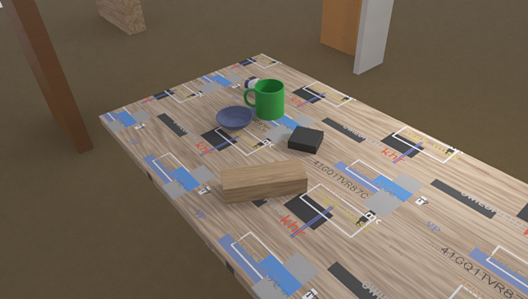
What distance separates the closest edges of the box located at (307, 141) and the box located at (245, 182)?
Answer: 84 mm.
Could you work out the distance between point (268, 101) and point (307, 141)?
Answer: 183 mm.
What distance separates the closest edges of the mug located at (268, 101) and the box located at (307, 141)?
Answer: 90 mm.
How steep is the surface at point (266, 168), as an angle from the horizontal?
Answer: 0 degrees.
